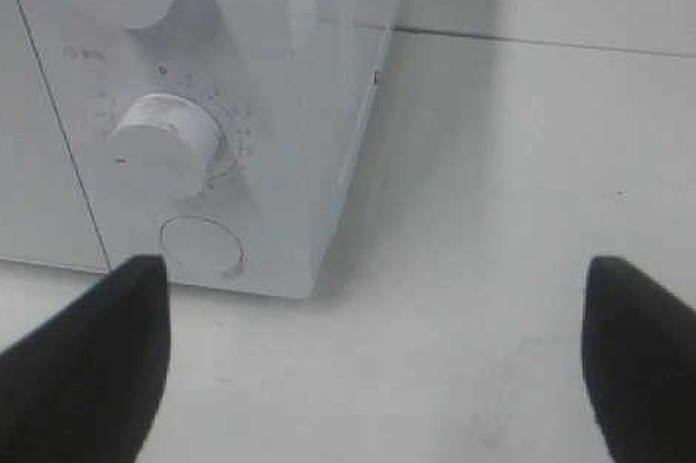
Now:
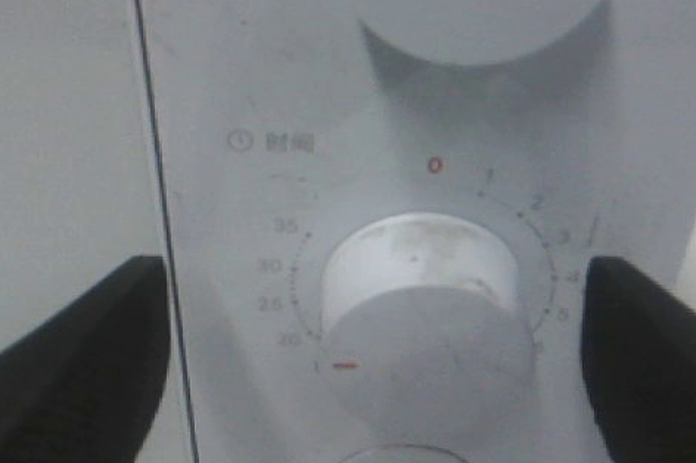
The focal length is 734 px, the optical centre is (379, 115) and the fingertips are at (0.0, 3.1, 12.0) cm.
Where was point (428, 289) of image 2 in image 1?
[143, 126]
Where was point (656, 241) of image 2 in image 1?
[280, 115]
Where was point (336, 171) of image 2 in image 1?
[118, 70]
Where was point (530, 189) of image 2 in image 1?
[211, 85]
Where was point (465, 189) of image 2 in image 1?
[180, 83]
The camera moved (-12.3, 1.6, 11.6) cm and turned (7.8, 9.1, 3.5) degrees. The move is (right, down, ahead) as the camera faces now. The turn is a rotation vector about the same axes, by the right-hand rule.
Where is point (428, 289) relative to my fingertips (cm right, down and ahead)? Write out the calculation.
Same point in image 1: (143, 126)
Lens distortion: small
Corrected for the turn = (143, 126) rotated by (-7.8, -9.1, -3.5) degrees = (6, 251)
Disparity in x = 6 - 428 = -422 px
Pixels from centre = 6 - 379 = -373 px
Depth = (focal length · move right - pixels from centre · move ahead) / disparity = (734 · (-12.3) - (-373) · 11.6) / (-422) = (-9028.2 - (-4326.8)) / (-422) = -4701.4 / (-422) = 11.1 cm
Right of the camera = (x - centre x) · depth / focal length = (428 - 379) · 11.1 / 734 = 0.7 cm
Down from the camera = (y - centre y) · depth / focal length = (289 - 115) · 11.1 / 734 = 2.6 cm
Offset = (right, down, depth) - fingertips = (0.7, 2.6, 11.1) - (0.0, 3.1, 12.0) = (0.7, -0.5, -0.9) cm
If I closed now, would that point be between the fingertips? yes
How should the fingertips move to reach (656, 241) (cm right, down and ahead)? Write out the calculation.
Same point in image 1: (280, 115)
Lens distortion: small
Corrected for the turn = (280, 115) rotated by (-7.8, -9.1, -3.5) degrees = (159, 228)
Disparity in x = 159 - 656 = -497 px
Pixels from centre = 159 - 379 = -220 px
Depth = (focal length · move right - pixels from centre · move ahead) / disparity = (734 · (-12.3) - (-220) · 11.6) / (-497) = (-9028.2 - (-2552)) / (-497) = -6476.2 / (-497) = 13.0 cm
Right of the camera = (x - centre x) · depth / focal length = (656 - 379) · 13.0 / 734 = 4.9 cm
Down from the camera = (y - centre y) · depth / focal length = (241 - 115) · 13.0 / 734 = 2.2 cm
Offset = (right, down, depth) - fingertips = (4.9, 2.2, 13.0) - (0.0, 3.1, 12.0) = (4.9, -0.9, 1.0) cm
If I closed now, would that point be between the fingertips? maybe
